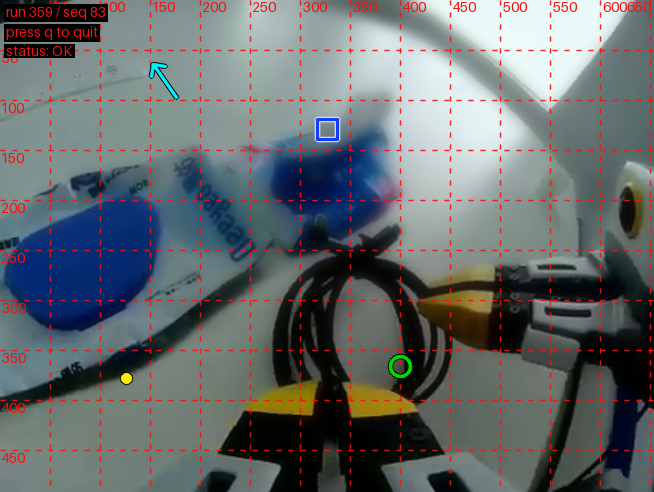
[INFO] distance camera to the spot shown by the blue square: 176 mm
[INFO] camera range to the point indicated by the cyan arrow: 282 mm
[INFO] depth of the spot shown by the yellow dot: 125 mm
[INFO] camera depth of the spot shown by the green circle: 190 mm
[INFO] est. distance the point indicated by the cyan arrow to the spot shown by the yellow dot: 349 mm
